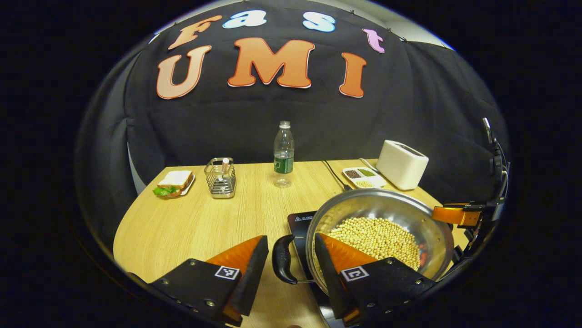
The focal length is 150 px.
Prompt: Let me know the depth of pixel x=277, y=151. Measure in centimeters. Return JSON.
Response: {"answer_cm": 40.5}

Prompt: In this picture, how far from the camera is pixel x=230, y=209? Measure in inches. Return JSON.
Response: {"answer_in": 13.6}

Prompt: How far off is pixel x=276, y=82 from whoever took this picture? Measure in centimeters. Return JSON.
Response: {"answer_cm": 50.7}

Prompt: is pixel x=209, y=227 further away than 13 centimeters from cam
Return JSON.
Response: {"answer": true}

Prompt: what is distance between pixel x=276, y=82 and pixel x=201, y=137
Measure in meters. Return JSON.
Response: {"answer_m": 0.439}

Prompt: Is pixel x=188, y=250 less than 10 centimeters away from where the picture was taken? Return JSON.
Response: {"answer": false}

